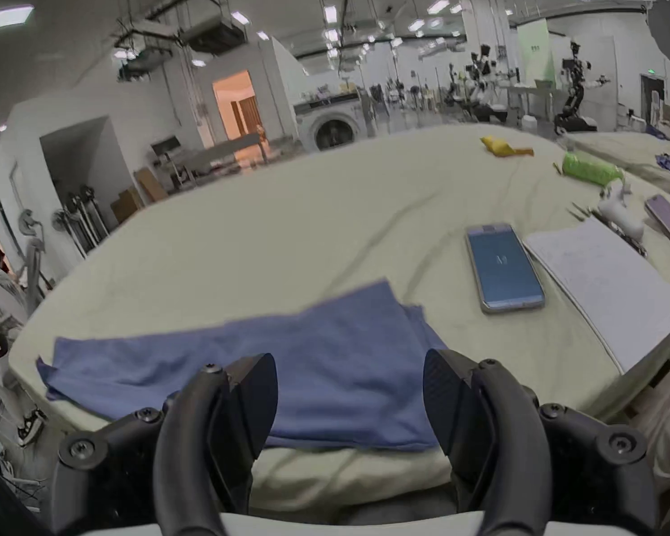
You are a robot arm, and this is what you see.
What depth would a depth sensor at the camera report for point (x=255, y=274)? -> The camera is 0.402 m from point (x=255, y=274).
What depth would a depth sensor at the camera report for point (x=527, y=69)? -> The camera is 3.028 m from point (x=527, y=69).
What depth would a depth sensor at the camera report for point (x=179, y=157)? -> The camera is 5.222 m from point (x=179, y=157).
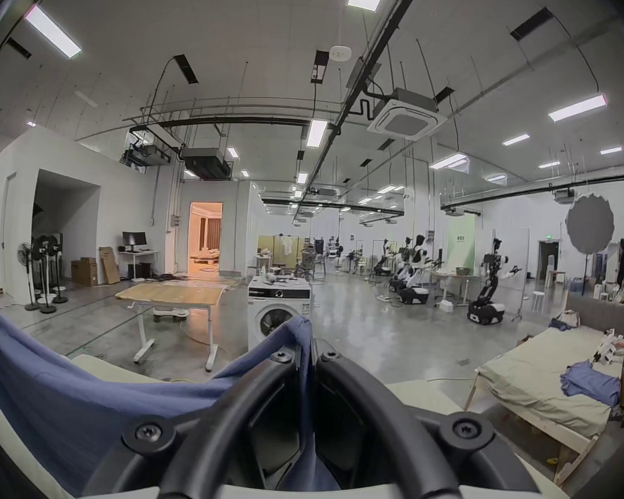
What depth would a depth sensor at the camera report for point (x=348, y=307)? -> The camera is 4.496 m from point (x=348, y=307).
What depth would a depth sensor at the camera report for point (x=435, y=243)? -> The camera is 6.683 m from point (x=435, y=243).
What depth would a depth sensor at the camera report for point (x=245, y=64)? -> The camera is 3.808 m from point (x=245, y=64).
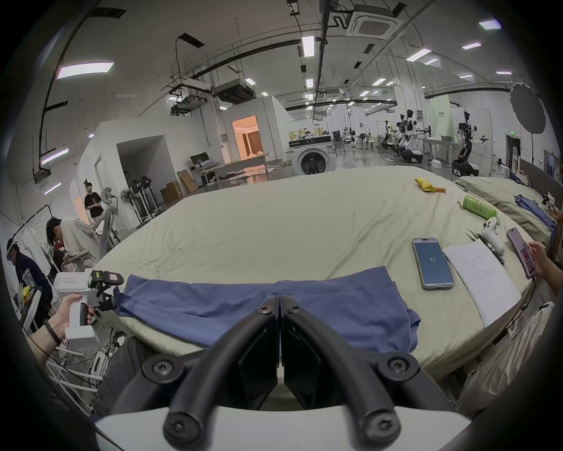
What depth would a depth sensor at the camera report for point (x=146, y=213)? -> The camera is 3.957 m from point (x=146, y=213).
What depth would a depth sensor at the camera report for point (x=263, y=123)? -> The camera is 6.196 m from point (x=263, y=123).
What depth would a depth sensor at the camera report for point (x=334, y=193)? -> The camera is 0.699 m from point (x=334, y=193).
